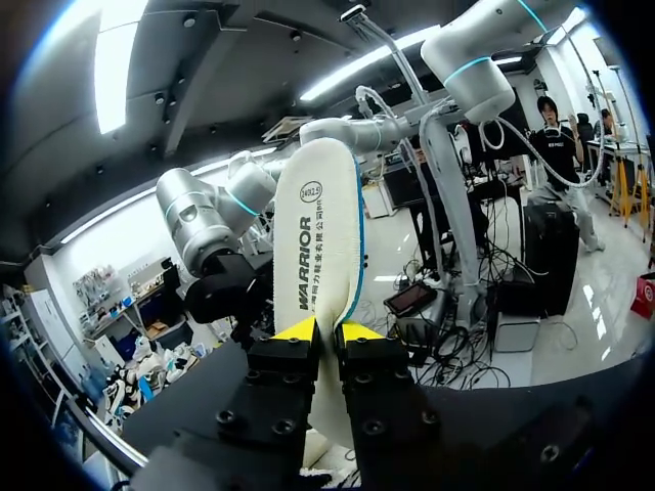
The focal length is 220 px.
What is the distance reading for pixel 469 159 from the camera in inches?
27.38

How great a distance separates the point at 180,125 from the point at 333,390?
13.307 feet

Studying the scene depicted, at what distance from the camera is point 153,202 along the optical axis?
11.123 ft

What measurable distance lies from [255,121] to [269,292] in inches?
215.25

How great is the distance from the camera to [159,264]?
130.69 inches

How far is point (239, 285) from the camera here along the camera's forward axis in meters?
0.246

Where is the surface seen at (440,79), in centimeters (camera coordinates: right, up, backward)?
(20.6, 29.8, -27.7)

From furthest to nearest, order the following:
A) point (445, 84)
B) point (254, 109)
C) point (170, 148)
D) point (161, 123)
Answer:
point (254, 109) → point (170, 148) → point (161, 123) → point (445, 84)

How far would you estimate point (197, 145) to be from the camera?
3797 millimetres

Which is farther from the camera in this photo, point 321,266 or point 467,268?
point 467,268

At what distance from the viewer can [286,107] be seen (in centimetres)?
429.4

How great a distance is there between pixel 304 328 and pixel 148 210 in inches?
196.75

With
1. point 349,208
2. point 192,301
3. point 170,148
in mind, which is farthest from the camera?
point 170,148

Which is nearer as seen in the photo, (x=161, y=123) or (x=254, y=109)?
(x=161, y=123)

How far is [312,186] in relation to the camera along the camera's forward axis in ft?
0.419

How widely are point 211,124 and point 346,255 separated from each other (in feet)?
16.611

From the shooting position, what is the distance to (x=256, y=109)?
3997mm

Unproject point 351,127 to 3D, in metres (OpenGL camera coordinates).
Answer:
(0.060, 0.306, -0.529)

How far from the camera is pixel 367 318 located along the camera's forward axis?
1.627 meters

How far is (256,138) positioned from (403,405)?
562.9 centimetres

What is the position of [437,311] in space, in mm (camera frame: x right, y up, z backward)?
(559, -369, -978)

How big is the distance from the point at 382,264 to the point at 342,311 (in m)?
2.375

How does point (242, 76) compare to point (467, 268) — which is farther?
point (242, 76)
